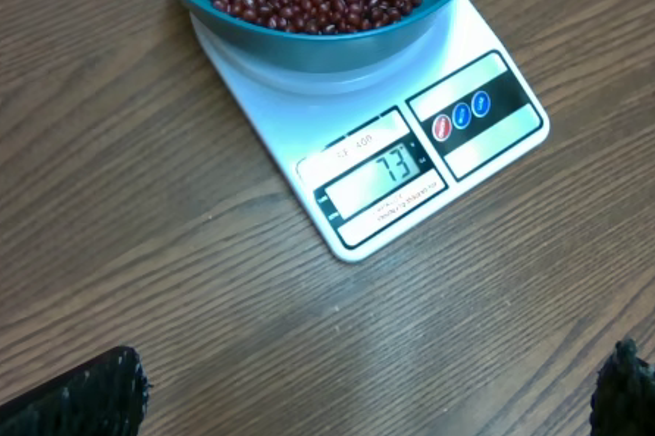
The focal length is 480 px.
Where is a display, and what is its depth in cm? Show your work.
Location: (392, 169)
Endpoints: (335, 203), (412, 156)
Size in pixels = sqrt((412 - 335)^2 + (203 - 156)^2) = 90 px
Real size ≈ 5.0 cm
Distance = focal length * real size / size in pixels = 480 * 5.0 / 90 = 26.7 cm
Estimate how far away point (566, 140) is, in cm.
30.2
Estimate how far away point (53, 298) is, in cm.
24.9
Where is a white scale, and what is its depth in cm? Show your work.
Location: (388, 134)
Endpoints: (266, 146), (477, 12)
Size in pixels = sqrt((477 - 266)^2 + (146 - 12)^2) = 250 px
Real size ≈ 15.1 cm
Distance = focal length * real size / size in pixels = 480 * 15.1 / 250 = 29.0 cm
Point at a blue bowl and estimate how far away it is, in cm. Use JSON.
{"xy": [291, 53], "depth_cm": 20.8}
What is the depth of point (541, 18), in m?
0.321
